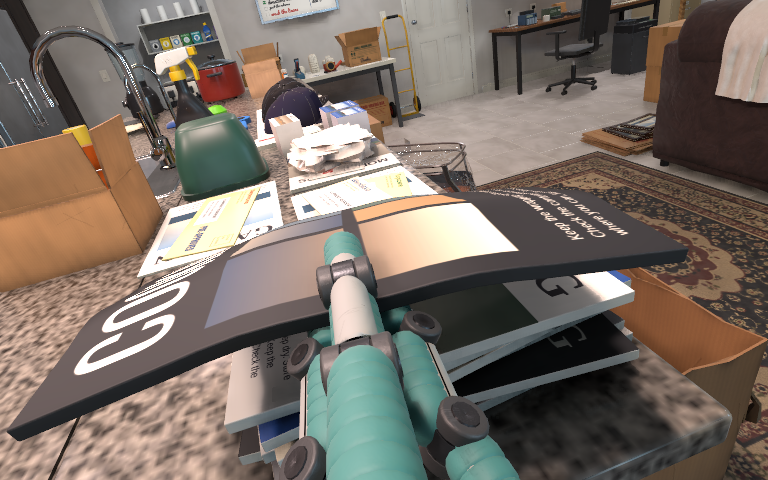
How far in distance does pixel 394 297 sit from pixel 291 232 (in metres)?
0.104

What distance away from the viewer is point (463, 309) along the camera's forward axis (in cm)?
29.0

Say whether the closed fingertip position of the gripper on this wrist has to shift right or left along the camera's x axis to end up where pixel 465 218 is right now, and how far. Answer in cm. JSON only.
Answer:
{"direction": "right", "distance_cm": 5.2}

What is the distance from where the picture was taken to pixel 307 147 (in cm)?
80.2

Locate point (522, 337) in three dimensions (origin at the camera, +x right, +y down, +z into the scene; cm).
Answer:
(8.9, 6.2, 26.8)

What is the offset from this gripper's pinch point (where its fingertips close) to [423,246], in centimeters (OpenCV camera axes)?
(3.0, -1.8, 0.5)

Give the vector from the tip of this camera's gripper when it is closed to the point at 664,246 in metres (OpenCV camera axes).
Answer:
(0.127, -0.018, -0.005)

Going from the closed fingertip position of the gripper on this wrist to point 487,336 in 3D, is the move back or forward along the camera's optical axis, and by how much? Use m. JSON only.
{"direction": "forward", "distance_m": 0.088}

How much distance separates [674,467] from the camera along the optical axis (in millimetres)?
768

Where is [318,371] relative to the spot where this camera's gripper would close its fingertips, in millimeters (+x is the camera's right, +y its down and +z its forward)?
(-8, 22, -37)

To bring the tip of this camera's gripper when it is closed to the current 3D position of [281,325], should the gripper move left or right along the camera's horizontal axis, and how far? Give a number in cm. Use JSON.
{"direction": "left", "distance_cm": 2.4}

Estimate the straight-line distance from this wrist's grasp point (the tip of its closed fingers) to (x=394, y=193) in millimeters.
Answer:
473

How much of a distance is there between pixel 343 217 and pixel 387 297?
10.9 centimetres

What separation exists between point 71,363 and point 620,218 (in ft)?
0.824

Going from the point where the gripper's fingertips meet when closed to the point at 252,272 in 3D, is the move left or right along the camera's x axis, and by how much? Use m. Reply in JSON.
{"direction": "left", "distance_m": 0.046}

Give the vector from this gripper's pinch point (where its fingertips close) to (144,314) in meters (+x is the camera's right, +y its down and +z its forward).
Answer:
(-0.096, 0.013, 0.016)

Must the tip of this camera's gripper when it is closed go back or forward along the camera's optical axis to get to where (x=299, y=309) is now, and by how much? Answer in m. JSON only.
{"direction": "back", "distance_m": 0.019}

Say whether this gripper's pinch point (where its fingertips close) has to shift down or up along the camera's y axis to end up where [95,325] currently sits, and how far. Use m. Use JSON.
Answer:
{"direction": "down", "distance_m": 0.020}

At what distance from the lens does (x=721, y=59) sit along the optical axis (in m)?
2.072

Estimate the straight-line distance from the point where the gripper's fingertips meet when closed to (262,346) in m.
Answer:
0.151
